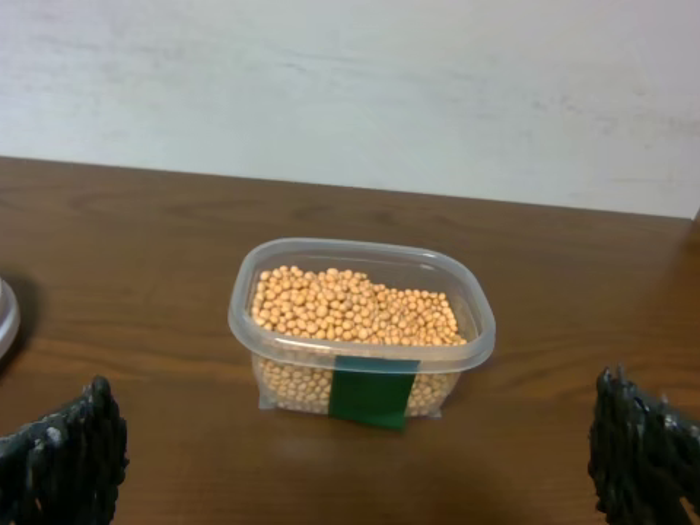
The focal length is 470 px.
Input: How far from the camera would you say the spot at x=432, y=149 is? Use a full sentence.
Output: The spot at x=432, y=149 sits 60.3 cm from the camera.
Input: How far into the scene is the spot at x=366, y=56, counting from the camera? Use a full sentence.
Output: The picture puts the spot at x=366, y=56 at a depth of 54.2 cm.
Input: In the actual world, the spot at x=432, y=149 is how far from the spot at x=3, y=251? Use a full sentence.
Output: The direct distance between the spot at x=432, y=149 and the spot at x=3, y=251 works out to 47.2 cm.
Input: How far into the scene is the spot at x=304, y=102, counting from the camera? Use a full sentence.
Output: The depth of the spot at x=304, y=102 is 56.5 cm.
Input: Out of the spot at x=390, y=263 and the spot at x=3, y=251, which is closer in? Use a full sentence.
Output: From the camera's viewpoint, the closer of the spot at x=390, y=263 and the spot at x=3, y=251 is the spot at x=390, y=263.
Input: How far off is the spot at x=5, y=325 from whoever took this picture? Use a full sentence.
Output: Looking through the camera, the spot at x=5, y=325 is about 30.7 cm away.
Input: What's the camera depth reading for the spot at x=110, y=295? Use a full sentence.
Output: The spot at x=110, y=295 is at a depth of 37.7 cm.
Input: The spot at x=366, y=56 is how far from the spot at x=390, y=263? Use a full sentence.
Output: Measured in 3D, the distance from the spot at x=390, y=263 to the spot at x=366, y=56 is 30.3 cm.
